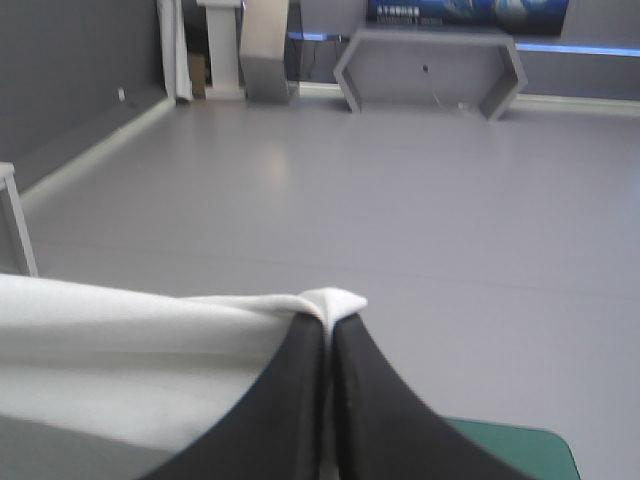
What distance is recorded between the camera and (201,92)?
204.9 centimetres

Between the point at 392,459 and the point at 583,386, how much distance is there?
982 millimetres

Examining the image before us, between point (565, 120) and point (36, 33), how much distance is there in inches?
83.40

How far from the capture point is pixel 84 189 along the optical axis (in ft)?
4.755

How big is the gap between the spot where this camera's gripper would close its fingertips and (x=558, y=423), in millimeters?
849

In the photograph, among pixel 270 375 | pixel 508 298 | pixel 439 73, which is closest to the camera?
pixel 270 375

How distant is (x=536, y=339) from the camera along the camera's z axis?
991mm

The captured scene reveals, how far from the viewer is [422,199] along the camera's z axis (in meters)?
1.521

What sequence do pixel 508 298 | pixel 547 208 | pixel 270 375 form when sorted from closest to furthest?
pixel 270 375
pixel 508 298
pixel 547 208

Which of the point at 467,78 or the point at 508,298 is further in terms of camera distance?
the point at 467,78

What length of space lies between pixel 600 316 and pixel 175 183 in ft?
3.850

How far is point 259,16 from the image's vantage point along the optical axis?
72.72 inches

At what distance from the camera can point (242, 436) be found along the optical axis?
0.070m

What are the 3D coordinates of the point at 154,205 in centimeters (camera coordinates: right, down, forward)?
(-46.1, -3.2, 138.9)

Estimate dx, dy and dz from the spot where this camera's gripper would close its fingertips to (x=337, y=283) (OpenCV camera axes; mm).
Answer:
(41, 120, 1004)

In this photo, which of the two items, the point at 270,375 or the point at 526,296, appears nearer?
the point at 270,375

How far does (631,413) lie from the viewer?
0.837 meters

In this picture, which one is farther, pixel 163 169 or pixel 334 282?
pixel 163 169

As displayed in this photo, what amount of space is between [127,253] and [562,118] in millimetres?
2026

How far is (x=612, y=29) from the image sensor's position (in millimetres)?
2034

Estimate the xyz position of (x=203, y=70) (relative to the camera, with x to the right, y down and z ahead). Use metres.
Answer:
(-0.464, -0.588, 1.993)

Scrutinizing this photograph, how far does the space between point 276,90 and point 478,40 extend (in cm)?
81.5

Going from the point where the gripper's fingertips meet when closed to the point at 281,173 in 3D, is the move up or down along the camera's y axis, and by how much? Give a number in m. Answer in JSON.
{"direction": "up", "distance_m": 0.174}

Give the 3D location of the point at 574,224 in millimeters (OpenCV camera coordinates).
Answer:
(735, 22, 1435)

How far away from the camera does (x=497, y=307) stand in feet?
3.529

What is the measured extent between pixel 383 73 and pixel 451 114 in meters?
0.399

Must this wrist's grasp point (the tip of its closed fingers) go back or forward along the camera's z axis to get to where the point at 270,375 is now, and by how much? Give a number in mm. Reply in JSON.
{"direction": "back", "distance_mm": 34}
